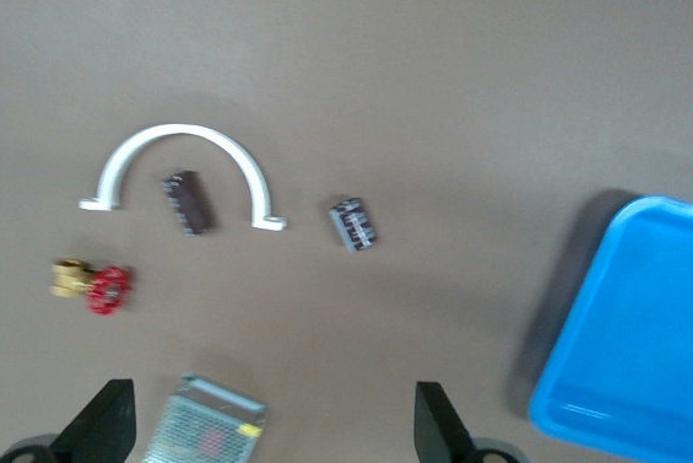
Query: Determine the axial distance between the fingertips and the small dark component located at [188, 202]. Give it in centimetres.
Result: 30.2 centimetres.
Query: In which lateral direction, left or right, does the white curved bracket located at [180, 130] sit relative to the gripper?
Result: Left.
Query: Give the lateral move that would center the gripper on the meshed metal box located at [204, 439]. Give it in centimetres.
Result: Left 9.8 centimetres.
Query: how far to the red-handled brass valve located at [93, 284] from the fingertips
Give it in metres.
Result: 0.359 metres.
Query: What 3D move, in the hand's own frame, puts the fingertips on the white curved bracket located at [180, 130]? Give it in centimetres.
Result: Left 10.7 centimetres, then up 12.8 centimetres, then forward 29.7 centimetres.
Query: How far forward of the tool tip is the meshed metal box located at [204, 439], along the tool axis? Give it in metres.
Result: 0.329 metres.
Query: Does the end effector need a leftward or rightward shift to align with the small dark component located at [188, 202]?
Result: Left.
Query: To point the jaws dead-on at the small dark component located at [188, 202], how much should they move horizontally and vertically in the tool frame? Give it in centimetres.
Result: Left 10.3 centimetres, then up 6.1 centimetres.
